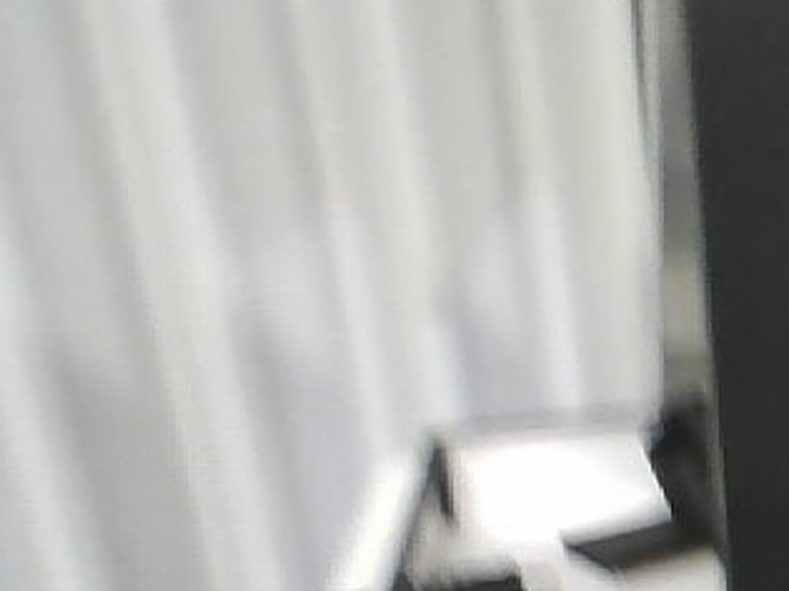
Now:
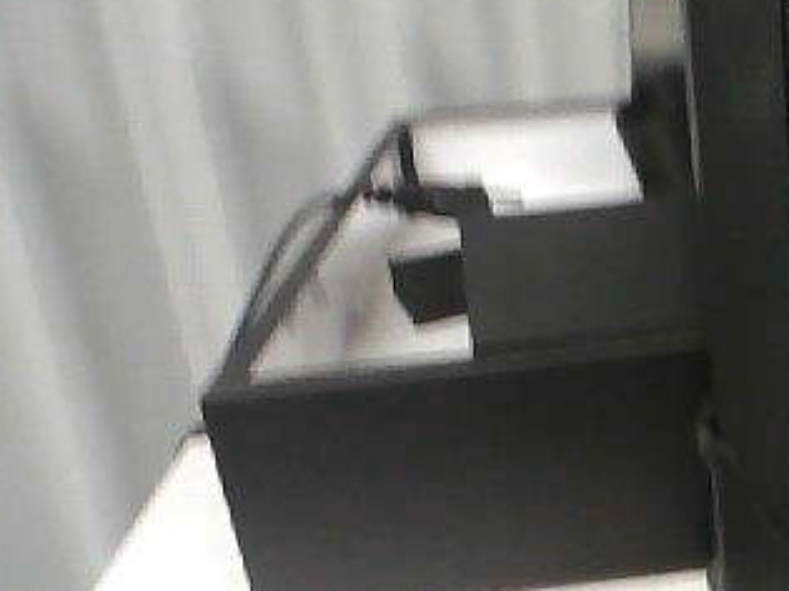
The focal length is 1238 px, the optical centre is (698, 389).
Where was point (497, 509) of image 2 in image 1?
out of view
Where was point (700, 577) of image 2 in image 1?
out of view
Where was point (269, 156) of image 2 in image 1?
[302, 398]
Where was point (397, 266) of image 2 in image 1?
out of view
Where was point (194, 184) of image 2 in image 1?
[229, 431]
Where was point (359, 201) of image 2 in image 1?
out of view
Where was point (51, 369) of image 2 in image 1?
out of view
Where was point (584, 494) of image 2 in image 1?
out of view
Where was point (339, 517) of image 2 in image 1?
out of view
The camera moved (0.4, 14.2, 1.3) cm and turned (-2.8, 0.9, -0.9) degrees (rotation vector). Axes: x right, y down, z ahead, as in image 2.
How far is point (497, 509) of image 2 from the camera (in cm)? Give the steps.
Same point in image 1: out of view, so can't triangulate
Estimated depth ≈ 34.1 cm
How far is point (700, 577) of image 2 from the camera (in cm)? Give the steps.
Same point in image 1: out of view, so can't triangulate
Estimated depth ≈ 35.6 cm
